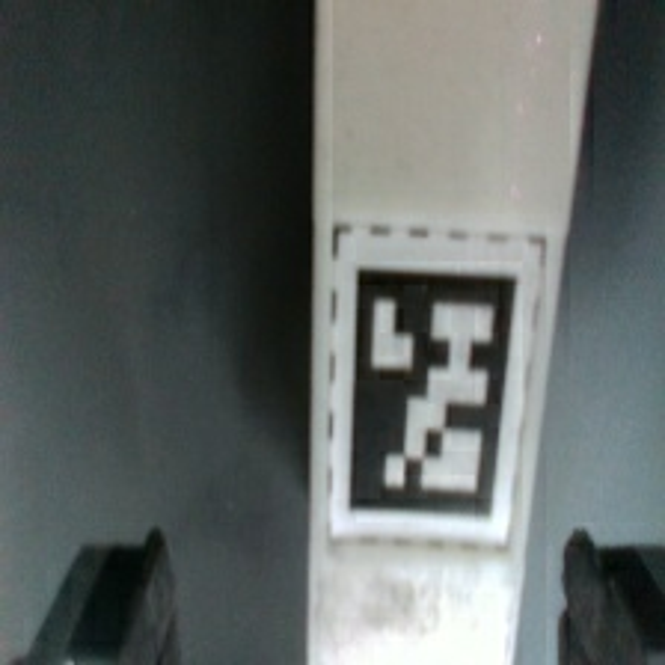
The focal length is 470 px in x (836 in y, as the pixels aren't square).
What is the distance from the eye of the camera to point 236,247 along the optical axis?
0.088m

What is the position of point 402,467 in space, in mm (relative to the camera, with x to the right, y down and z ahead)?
(9, 11, 63)

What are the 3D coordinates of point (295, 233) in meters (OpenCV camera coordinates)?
(-0.008, -0.010, 0.087)

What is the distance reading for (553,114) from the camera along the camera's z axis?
2.14 inches

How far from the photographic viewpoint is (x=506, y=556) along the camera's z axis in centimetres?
6.7

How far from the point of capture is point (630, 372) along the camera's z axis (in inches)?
3.73

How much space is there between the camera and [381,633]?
0.222 feet

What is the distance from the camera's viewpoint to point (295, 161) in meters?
0.084

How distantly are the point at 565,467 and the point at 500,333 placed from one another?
5.0 cm

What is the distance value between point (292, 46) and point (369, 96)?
3.2cm

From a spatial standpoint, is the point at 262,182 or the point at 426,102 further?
the point at 262,182

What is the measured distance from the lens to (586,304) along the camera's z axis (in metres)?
0.092

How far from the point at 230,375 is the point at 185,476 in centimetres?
1.6

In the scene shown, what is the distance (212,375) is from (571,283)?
71mm

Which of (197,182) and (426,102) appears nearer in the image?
(426,102)

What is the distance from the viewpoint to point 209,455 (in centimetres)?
9.7

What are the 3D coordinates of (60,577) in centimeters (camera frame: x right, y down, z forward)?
(-6.0, 3.1, 10.2)

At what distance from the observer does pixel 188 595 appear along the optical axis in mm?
104

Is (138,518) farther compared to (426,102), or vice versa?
(138,518)

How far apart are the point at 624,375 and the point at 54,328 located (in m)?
0.112
